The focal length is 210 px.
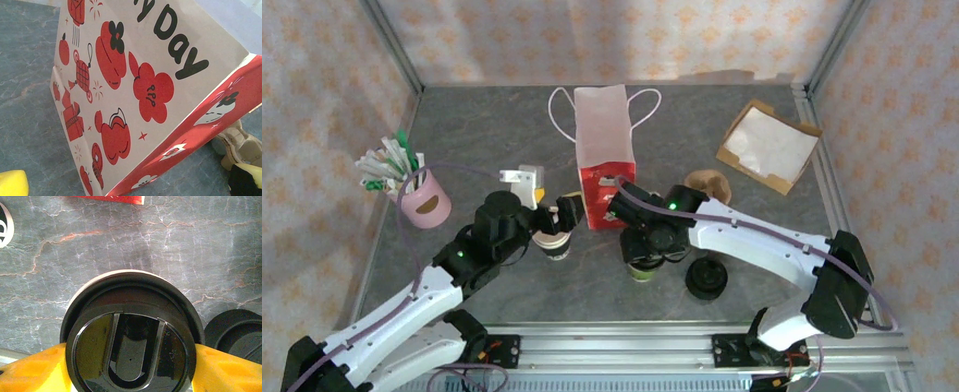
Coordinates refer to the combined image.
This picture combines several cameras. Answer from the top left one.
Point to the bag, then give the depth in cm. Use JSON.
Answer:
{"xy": [132, 77], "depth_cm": 15.0}

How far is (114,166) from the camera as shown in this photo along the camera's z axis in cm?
19.3

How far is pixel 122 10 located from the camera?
0.488 feet

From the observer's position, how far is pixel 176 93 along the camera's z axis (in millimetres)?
114

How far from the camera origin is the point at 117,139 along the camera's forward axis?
0.184m

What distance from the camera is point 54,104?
337mm

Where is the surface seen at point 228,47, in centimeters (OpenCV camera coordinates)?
(4.1, -2.1, 8.6)

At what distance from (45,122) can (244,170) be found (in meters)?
0.290

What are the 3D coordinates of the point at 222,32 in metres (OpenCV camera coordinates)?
(0.038, -0.027, 0.087)

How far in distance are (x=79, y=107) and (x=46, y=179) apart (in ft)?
0.346

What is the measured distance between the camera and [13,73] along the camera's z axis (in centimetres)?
34.2

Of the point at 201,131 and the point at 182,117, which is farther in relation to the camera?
the point at 201,131

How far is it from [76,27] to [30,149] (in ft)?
0.580

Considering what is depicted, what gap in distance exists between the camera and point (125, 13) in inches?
5.73

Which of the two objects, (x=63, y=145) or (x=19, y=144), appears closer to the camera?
(x=19, y=144)

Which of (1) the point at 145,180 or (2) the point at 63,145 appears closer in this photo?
(1) the point at 145,180

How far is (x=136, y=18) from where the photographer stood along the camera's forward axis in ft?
0.443

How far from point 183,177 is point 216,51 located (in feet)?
1.021
